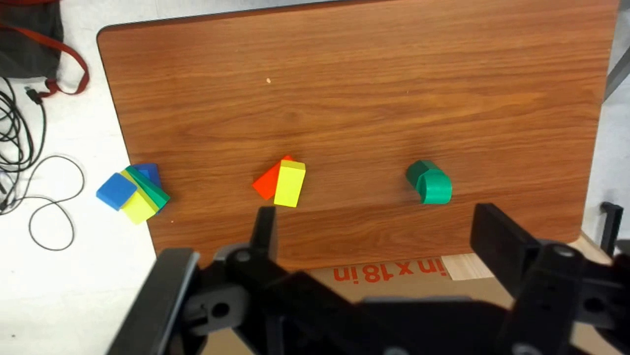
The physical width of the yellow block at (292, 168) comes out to 3.0 centimetres.
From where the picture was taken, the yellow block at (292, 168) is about 42.7 centimetres away.
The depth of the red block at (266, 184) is 46.1 centimetres.
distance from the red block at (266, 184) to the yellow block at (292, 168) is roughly 5.3 centimetres
